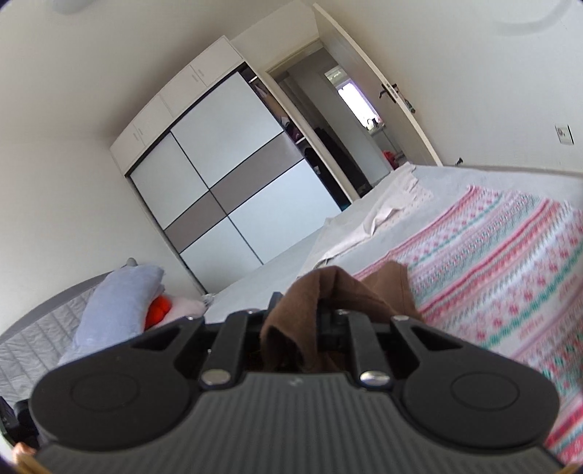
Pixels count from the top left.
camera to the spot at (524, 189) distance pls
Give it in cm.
roughly 38.8 cm
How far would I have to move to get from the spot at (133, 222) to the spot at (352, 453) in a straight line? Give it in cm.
roughly 268.1 cm
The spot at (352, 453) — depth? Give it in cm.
roughly 3.5 cm
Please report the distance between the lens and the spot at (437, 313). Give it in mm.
roughly 348 mm
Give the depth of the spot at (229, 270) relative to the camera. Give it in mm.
roughly 2498 mm
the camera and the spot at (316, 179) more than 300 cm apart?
no
